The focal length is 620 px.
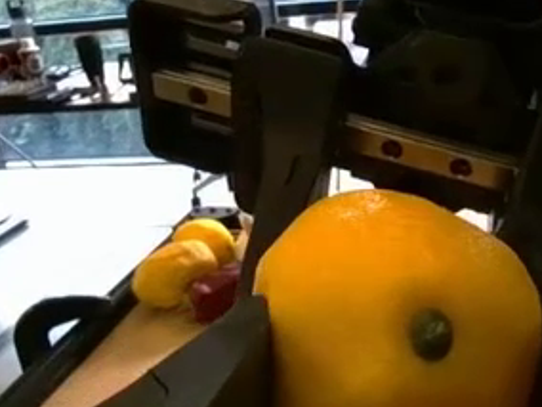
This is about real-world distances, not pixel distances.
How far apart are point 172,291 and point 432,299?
50.4 centimetres

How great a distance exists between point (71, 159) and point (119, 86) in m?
1.869

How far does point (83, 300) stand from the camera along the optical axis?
0.562m

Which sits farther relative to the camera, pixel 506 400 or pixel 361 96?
pixel 361 96

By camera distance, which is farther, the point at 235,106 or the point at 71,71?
the point at 71,71

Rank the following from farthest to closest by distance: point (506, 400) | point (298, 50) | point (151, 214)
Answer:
point (151, 214) > point (298, 50) > point (506, 400)

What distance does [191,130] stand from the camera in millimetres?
197

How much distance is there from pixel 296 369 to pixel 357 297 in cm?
1.4

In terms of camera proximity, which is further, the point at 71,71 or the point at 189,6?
the point at 71,71

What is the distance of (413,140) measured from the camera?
0.168m

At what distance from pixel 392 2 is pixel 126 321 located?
468 millimetres

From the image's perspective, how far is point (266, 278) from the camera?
0.102 m

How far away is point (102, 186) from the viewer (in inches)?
139.72

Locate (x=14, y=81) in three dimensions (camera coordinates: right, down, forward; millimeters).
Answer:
(-877, -421, 2265)

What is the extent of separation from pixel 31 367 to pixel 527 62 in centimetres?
46.3

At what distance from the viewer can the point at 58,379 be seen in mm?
506

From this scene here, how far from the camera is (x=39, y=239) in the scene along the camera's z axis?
2973 mm

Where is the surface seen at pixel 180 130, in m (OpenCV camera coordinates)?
(-0.028, -0.023, 0.198)

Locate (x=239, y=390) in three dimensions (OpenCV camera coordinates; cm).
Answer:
(-0.4, 2.3, 7.6)

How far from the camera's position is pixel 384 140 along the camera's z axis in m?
0.170

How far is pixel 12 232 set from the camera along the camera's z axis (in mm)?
3095

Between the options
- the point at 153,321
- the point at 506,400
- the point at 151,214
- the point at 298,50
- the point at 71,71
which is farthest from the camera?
the point at 151,214

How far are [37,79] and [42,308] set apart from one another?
1.881 meters
